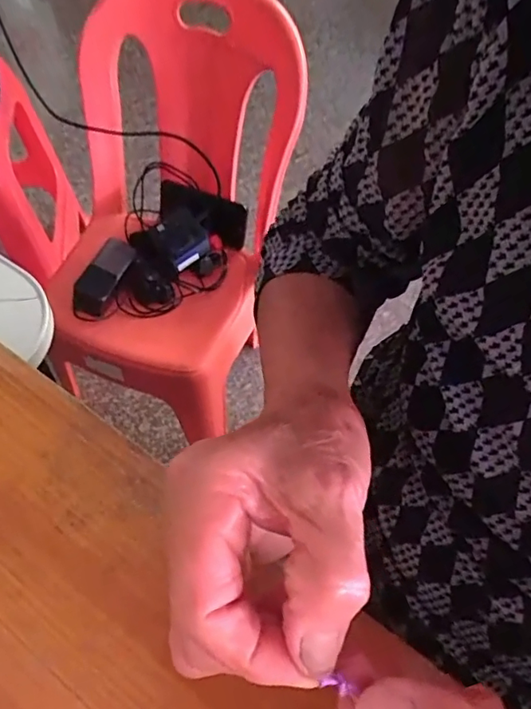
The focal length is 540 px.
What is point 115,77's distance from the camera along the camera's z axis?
35.91 inches

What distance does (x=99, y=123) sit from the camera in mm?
1003

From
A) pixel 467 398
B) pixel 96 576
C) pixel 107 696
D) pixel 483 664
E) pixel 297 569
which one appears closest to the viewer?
pixel 297 569

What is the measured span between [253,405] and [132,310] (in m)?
0.368

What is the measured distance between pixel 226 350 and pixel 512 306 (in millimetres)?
629

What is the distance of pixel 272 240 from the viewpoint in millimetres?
350

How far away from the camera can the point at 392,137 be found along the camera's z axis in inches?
10.35

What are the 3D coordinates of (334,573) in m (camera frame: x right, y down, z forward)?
(0.020, 0.063, 0.151)

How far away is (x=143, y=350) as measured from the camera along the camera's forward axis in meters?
0.833

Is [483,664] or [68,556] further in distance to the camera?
[483,664]

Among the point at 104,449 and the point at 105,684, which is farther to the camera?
the point at 104,449

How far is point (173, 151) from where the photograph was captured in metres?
0.902

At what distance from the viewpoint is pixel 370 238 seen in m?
0.305

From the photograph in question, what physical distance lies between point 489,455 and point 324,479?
0.393 ft

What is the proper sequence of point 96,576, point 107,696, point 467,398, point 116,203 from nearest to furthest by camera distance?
point 107,696 → point 96,576 → point 467,398 → point 116,203

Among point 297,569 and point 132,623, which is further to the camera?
point 132,623

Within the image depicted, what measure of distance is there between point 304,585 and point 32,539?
148 millimetres

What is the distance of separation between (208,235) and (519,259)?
75.3cm

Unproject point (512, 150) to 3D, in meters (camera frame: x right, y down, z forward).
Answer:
(0.097, -0.080, 0.222)

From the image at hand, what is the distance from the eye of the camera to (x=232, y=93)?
2.773ft

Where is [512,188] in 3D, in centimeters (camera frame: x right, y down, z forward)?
(9.8, -6.6, 22.5)

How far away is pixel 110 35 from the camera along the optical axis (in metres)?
0.819

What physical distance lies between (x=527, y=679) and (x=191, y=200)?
826 millimetres
